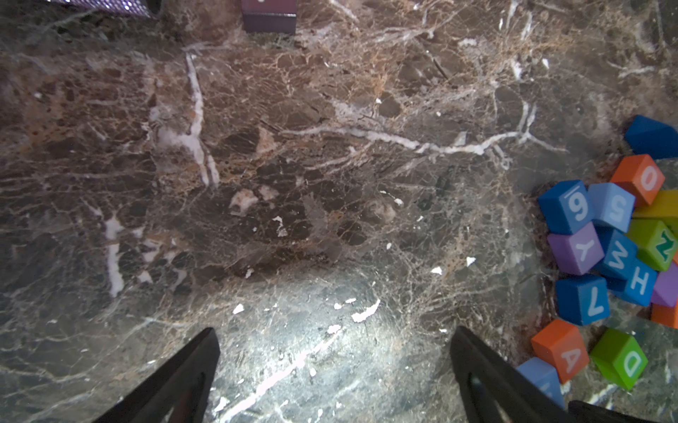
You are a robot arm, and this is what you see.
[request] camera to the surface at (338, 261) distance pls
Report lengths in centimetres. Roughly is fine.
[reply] It's 15 cm away.
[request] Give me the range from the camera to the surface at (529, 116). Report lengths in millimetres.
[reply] It's roughly 187 mm from the lens.
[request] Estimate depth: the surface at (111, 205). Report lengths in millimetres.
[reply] About 125 mm.
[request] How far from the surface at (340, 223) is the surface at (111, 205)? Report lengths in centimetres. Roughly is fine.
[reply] Best guess: 13 cm.
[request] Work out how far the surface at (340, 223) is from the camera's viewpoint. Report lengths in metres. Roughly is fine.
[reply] The depth is 0.15 m.
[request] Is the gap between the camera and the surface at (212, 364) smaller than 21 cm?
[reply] Yes.
